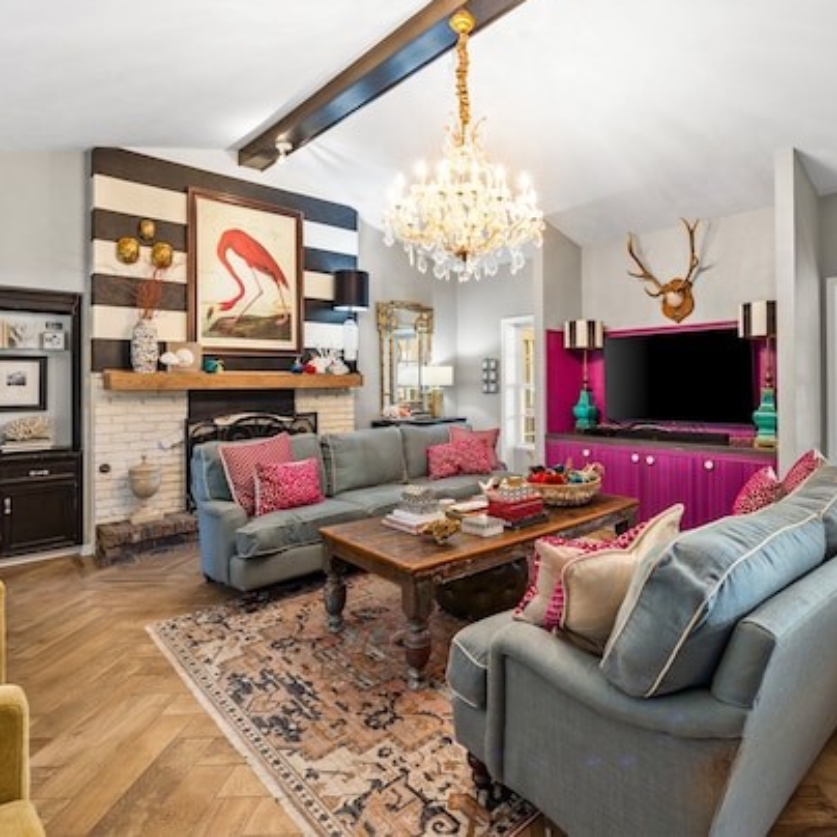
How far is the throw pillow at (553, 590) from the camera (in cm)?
178.2
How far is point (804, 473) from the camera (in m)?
2.763
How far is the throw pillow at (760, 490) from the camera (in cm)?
258.5
